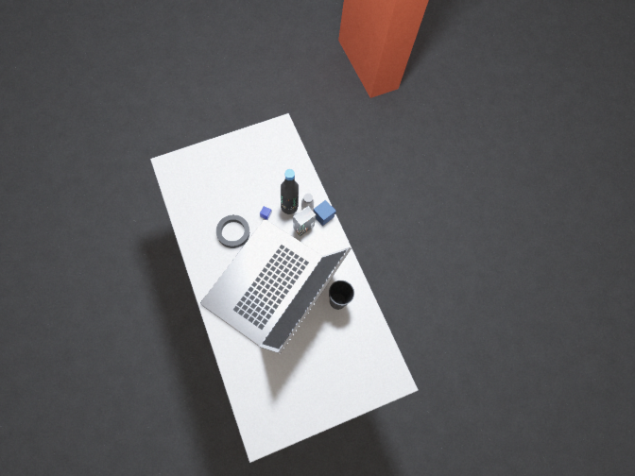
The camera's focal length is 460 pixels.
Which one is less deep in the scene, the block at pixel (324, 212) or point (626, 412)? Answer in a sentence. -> That would be the block at pixel (324, 212).
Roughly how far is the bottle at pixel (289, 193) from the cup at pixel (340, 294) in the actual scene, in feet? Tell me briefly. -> Close to 1.2 feet.
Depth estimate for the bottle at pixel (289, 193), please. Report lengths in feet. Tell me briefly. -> Approximately 4.6 feet.
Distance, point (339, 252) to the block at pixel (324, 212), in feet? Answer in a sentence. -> My estimate is 0.7 feet.
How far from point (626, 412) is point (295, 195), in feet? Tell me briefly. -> Close to 5.7 feet.
